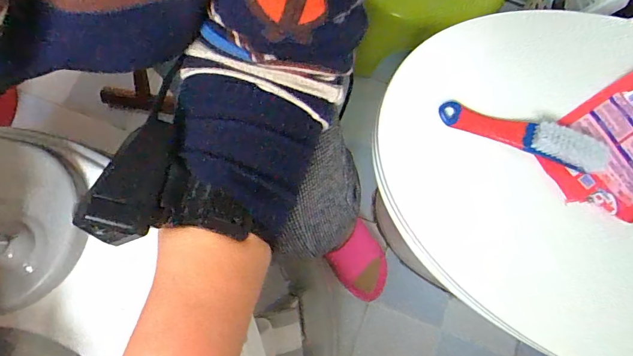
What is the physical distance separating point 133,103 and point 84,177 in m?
0.56

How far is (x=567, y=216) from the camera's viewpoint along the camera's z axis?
0.39m

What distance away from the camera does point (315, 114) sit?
0.811 feet

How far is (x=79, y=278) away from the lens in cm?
30.5

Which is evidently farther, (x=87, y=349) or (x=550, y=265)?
(x=550, y=265)

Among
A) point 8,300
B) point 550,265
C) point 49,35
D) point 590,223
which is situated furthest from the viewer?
point 550,265

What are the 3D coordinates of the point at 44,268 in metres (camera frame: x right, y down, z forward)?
(-0.201, 0.067, 0.287)

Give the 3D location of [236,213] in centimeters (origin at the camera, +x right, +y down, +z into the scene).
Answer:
(-4.4, 2.0, 21.3)

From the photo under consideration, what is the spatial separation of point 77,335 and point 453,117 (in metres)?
0.37

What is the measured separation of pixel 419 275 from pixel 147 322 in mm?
655

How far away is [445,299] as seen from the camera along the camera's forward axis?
0.75m

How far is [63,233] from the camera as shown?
0.958ft

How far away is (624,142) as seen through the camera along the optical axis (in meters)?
0.40

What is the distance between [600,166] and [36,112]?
0.98m

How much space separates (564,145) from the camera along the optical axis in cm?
35.1

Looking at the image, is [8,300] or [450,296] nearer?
[8,300]

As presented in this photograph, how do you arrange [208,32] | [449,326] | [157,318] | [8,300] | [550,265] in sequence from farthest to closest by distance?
[449,326] → [550,265] → [8,300] → [208,32] → [157,318]

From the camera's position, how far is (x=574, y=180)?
37.4 centimetres

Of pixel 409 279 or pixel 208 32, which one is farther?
pixel 409 279

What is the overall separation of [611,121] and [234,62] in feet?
1.28

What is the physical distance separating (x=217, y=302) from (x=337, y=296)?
58.8 cm

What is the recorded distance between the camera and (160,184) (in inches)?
8.45

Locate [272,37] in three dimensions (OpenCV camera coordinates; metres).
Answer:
(-0.025, -0.079, 0.217)
